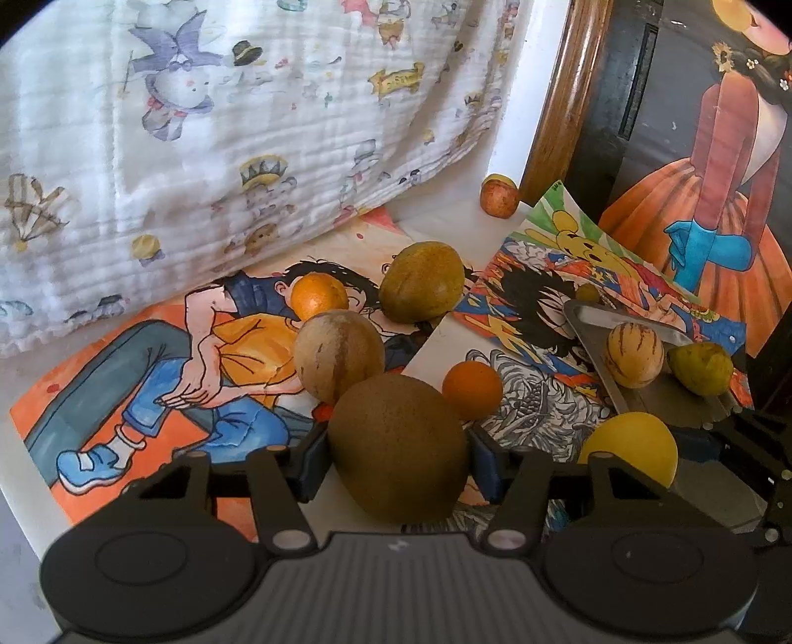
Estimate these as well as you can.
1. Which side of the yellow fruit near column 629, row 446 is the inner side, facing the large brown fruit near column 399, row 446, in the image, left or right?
left
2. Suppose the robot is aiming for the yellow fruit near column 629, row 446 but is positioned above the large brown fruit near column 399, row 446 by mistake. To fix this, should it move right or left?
right
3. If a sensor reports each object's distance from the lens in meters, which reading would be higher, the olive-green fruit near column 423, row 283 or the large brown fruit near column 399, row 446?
the olive-green fruit
